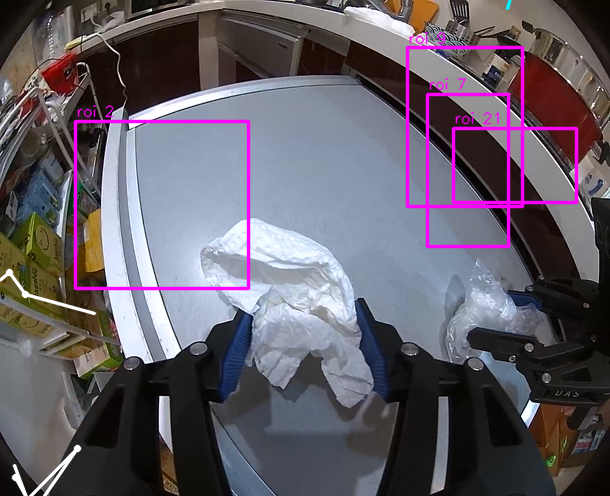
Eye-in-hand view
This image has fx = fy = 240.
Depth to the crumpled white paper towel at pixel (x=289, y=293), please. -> 10.3 centimetres
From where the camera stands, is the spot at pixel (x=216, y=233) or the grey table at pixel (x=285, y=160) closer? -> the spot at pixel (x=216, y=233)
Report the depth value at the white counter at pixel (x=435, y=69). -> 18.7 centimetres
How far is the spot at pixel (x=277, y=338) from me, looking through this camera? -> 9.4 centimetres
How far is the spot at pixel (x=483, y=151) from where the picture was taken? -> 19.8 centimetres
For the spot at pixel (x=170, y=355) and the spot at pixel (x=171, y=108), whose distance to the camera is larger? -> the spot at pixel (x=171, y=108)
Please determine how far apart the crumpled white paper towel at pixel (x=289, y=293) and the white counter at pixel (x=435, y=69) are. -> 30.4 centimetres
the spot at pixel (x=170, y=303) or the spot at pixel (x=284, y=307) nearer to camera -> the spot at pixel (x=284, y=307)
